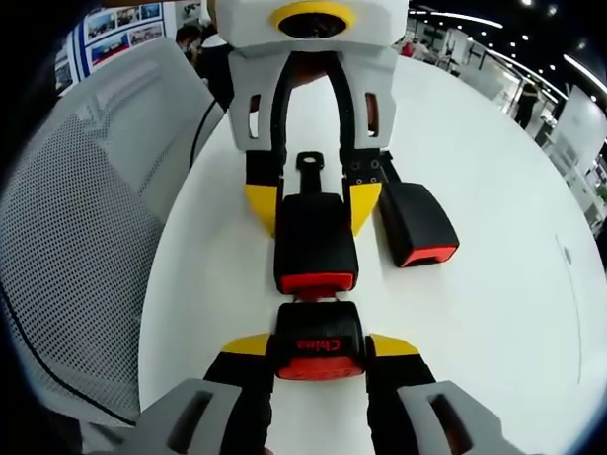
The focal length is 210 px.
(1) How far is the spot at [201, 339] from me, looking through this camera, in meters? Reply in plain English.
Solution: The camera is separated from the spot at [201, 339] by 0.124 meters.
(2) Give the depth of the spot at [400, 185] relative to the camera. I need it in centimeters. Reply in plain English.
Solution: From the viewpoint of this photo, the spot at [400, 185] is 16.5 centimeters away.
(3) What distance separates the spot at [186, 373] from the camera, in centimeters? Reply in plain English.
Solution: From where the picture was taken, the spot at [186, 373] is about 10.8 centimeters away.
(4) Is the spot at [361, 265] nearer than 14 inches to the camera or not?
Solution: Yes.
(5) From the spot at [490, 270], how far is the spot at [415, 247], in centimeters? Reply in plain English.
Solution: distance from the spot at [490, 270] to the spot at [415, 247] is roughly 11.6 centimeters
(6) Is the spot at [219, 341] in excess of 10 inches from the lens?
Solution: No.
